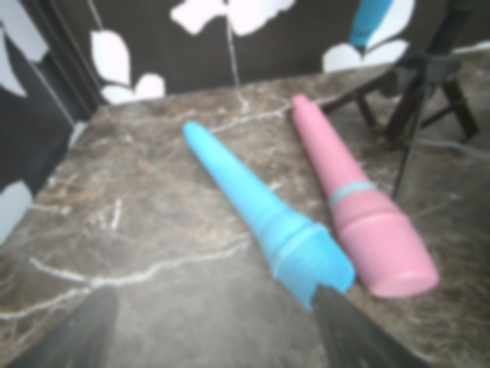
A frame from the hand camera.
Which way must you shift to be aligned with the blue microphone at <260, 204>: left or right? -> Right
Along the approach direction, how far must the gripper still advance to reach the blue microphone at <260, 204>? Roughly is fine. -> 8 cm
